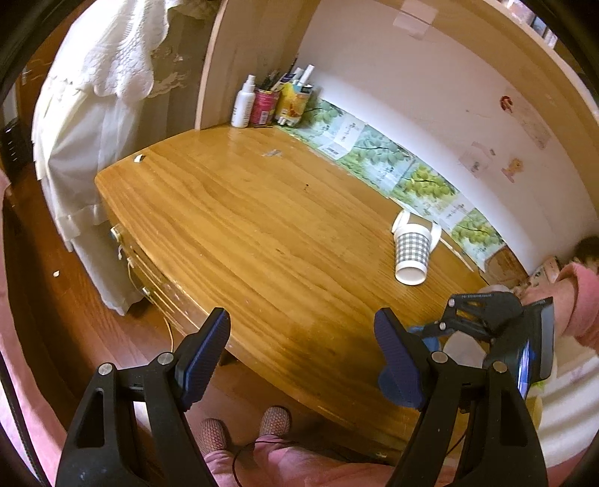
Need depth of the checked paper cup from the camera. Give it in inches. 12.9
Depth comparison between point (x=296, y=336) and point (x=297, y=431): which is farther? point (x=297, y=431)
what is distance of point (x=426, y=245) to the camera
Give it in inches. 13.2
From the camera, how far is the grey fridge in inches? Not found
